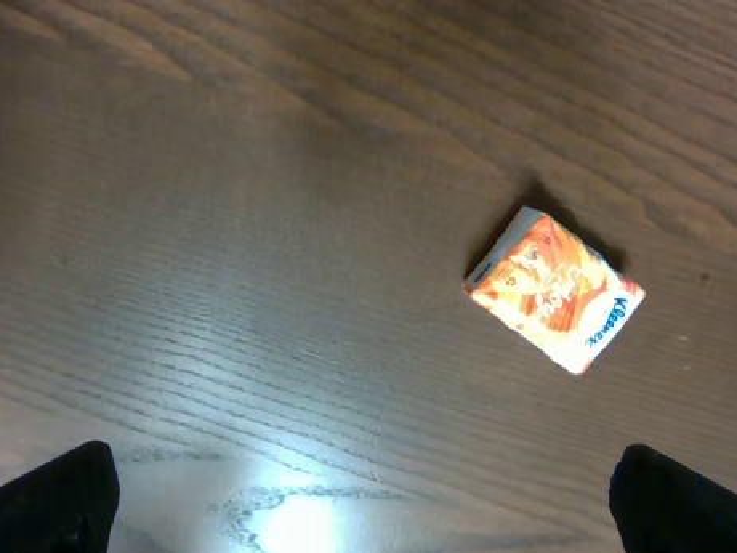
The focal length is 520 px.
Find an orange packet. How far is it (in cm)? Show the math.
Position in the image: (543, 281)
Opposite edges: (494, 245), (614, 336)
Apparent span = √((614 − 494)² + (336 − 245)²) = 151 px
Real span ≈ 7.4 cm
Depth = focal length × real span / apparent span = 520 × 7.4 / 151 = 25.5 cm
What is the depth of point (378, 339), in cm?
27.6
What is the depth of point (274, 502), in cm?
28.7
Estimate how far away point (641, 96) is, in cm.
26.5
